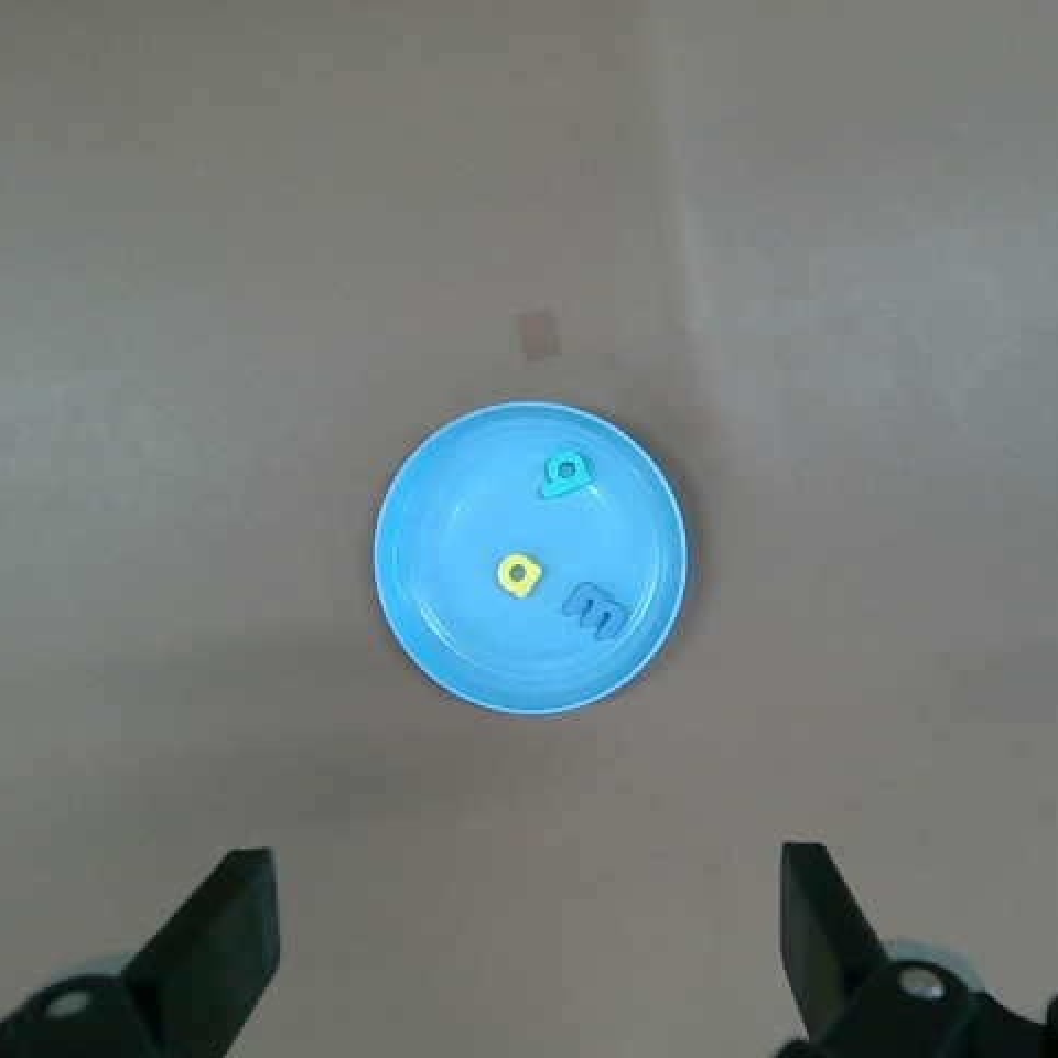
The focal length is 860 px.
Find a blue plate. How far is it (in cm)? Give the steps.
Position in the image: (527, 541)
Opposite edges: (375, 558), (686, 558)
Size in the image = 686 − 375 = 311 px
True size ≈ 19.6 cm
Depth = focal length × true size ÷ size in the image = 860 × 19.6 ÷ 311 = 54.2 cm
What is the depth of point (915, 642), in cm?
56.1
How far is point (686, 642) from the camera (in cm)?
56.4
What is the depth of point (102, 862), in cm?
58.6
